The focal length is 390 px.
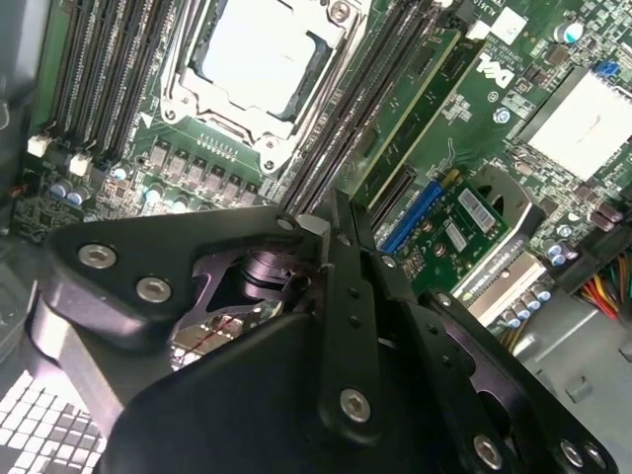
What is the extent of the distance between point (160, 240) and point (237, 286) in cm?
3.2

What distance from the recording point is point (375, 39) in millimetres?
181

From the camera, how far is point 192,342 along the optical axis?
0.789 ft

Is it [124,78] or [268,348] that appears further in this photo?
[124,78]

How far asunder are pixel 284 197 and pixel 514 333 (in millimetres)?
189

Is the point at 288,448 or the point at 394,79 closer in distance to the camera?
the point at 288,448

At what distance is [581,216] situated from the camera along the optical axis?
0.23m

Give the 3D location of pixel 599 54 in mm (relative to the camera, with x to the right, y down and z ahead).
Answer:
(138, -87, 187)

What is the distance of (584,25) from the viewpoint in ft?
0.59

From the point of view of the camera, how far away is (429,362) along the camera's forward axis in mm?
83

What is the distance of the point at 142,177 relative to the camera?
217 millimetres

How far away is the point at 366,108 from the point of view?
0.20 meters

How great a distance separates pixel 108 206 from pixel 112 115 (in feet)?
0.18

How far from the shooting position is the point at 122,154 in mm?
209

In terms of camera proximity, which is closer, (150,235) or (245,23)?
(150,235)

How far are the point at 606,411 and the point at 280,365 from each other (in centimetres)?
22.2

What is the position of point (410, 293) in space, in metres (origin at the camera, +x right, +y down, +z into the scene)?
(0.029, 0.018, 0.119)

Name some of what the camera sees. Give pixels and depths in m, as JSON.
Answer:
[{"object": "processor socket", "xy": [252, 50], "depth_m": 0.178}]
